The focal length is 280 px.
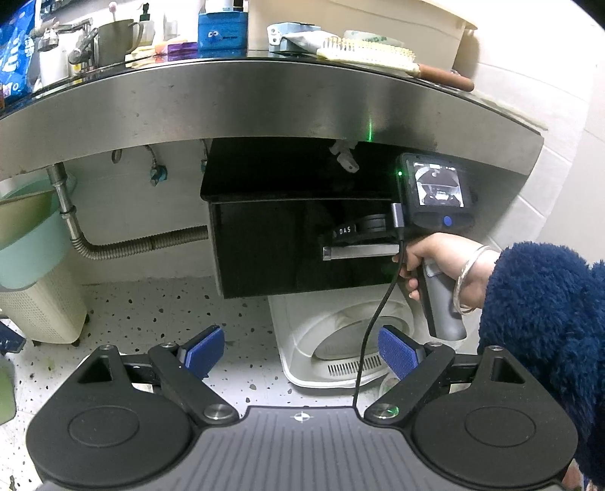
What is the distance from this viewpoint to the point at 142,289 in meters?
0.93

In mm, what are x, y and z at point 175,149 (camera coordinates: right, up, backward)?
(-350, 310, -665)

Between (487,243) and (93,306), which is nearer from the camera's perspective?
(487,243)

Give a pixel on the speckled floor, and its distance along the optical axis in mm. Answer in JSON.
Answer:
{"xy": [151, 313], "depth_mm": 868}

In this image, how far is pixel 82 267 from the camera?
2.721ft

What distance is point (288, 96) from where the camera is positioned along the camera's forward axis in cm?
20.7

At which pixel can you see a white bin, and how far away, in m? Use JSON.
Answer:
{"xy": [340, 340], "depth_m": 0.592}

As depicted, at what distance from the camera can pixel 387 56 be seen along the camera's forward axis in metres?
0.22

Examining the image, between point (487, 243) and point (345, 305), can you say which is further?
point (345, 305)

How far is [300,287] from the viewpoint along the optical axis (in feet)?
1.58

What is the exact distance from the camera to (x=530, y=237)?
1.105ft

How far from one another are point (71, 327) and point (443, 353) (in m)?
1.00

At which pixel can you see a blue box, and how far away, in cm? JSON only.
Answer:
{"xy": [223, 30], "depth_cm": 35.3}

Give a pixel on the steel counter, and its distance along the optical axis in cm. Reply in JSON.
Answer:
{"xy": [264, 101], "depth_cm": 20.6}

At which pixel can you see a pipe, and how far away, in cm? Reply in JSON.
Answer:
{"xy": [143, 246], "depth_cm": 60.4}

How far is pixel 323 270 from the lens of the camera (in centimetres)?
46.2

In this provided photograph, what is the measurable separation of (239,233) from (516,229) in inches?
17.33

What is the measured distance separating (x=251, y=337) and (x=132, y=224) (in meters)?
0.53

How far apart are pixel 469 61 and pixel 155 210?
90.9 cm

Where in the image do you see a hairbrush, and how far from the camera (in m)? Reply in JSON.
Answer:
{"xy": [382, 56], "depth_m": 0.217}

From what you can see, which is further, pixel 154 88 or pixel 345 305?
pixel 345 305

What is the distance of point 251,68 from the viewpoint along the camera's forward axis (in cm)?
18.3

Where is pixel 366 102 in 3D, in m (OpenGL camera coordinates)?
(0.057, 0.146, -0.223)
